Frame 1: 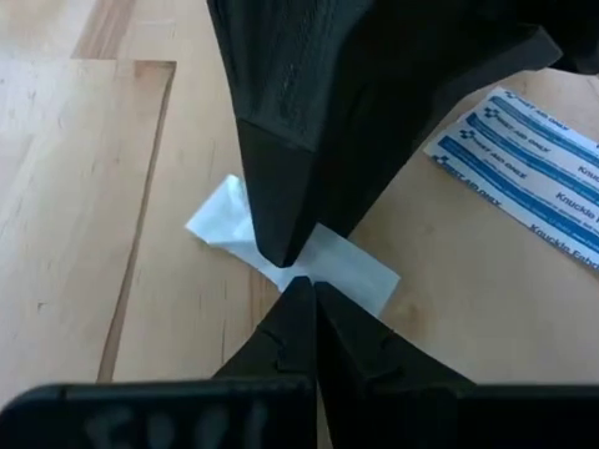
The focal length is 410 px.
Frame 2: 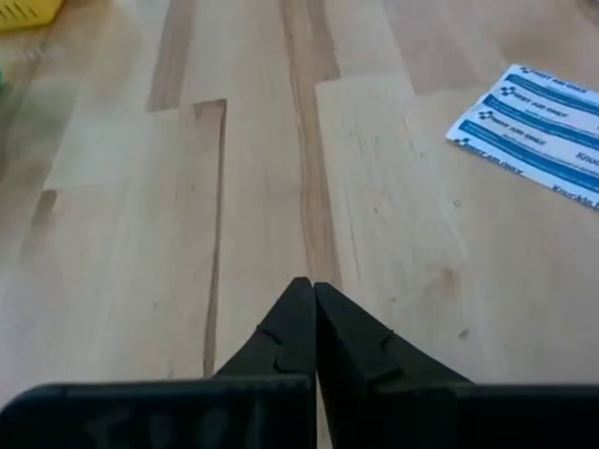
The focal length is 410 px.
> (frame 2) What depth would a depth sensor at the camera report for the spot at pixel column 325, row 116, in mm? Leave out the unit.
183
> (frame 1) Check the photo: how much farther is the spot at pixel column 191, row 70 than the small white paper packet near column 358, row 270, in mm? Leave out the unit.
35
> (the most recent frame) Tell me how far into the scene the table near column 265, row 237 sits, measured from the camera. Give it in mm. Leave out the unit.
152
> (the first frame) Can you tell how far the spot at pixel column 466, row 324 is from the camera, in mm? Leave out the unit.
105
